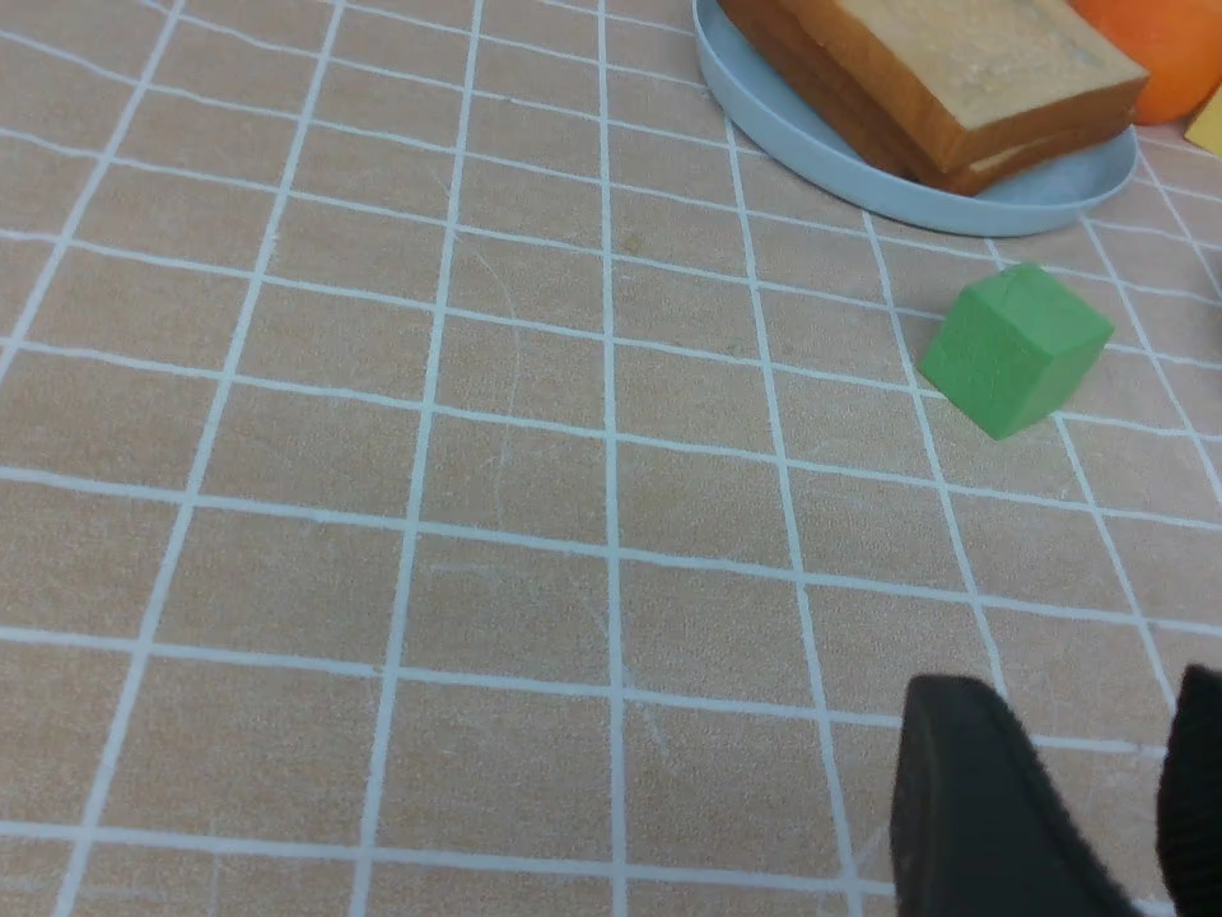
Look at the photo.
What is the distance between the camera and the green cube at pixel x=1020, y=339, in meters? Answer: 0.325
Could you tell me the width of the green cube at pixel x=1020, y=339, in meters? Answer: 0.047
